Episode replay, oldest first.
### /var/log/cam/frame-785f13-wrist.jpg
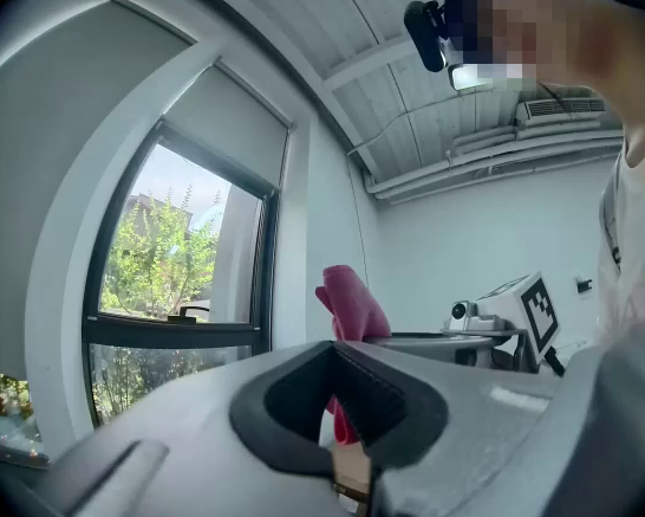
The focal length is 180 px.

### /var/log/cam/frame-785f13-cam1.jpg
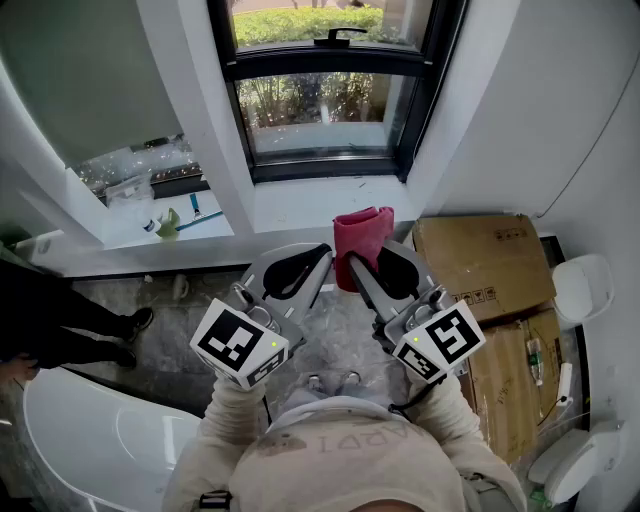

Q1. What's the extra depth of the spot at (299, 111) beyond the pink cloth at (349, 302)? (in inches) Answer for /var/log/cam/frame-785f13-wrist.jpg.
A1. about 39.8 inches

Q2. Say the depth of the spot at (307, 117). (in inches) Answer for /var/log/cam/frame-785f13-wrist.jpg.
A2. about 45.7 inches

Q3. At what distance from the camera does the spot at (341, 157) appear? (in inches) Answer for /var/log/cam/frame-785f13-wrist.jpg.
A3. about 60.2 inches

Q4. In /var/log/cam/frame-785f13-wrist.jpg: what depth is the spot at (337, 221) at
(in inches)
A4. about 46.0 inches

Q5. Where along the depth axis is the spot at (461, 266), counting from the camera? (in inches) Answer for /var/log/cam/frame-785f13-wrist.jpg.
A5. about 64.6 inches

